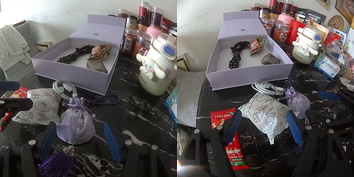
Which of these two is further from the camera: the spot at pixel (35, 164), the spot at pixel (109, 18)? the spot at pixel (109, 18)
Report the depth value at the purple drawstring pouch near (76, 122). Round it. 14 centimeters
distance from camera to the spot at pixel (159, 90)? Round it. 20 centimeters
Report the point-to-point distance between the spot at pixel (159, 90) and the purple drawstring pouch near (76, 122). Round it. 22 centimeters
Give me the direct distance from the spot at pixel (151, 139) to the spot at pixel (35, 164). Round it. 21 centimeters
So how far away from us is the spot at pixel (61, 105) in this picture? Round it. 20 centimeters
Okay, the spot at pixel (151, 139) versus the spot at pixel (146, 108): which one's closer to the camera? the spot at pixel (151, 139)
distance from the spot at pixel (109, 18) to the spot at pixel (63, 45)? Round it. 33 centimeters
